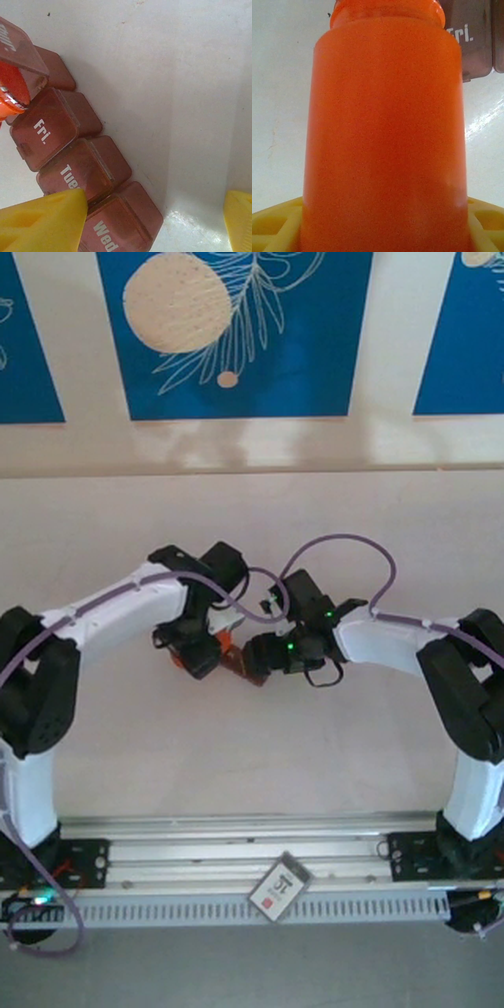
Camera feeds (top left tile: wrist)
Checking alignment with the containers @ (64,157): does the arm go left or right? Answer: Left
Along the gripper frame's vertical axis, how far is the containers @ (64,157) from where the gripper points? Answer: 1.8 centimeters up
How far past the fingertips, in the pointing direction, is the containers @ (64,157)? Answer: Approx. 0.8 centimeters
